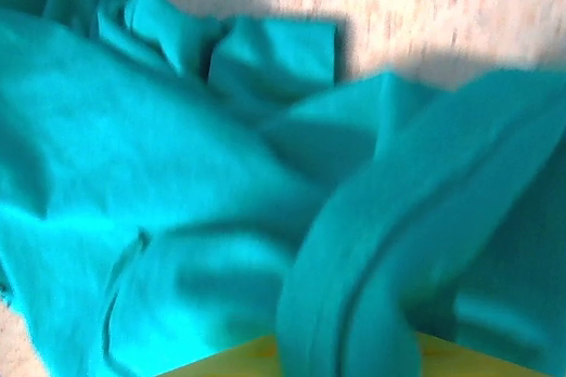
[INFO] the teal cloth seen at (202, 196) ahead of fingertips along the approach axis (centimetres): 4.5
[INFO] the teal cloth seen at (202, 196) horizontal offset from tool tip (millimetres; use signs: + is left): +43
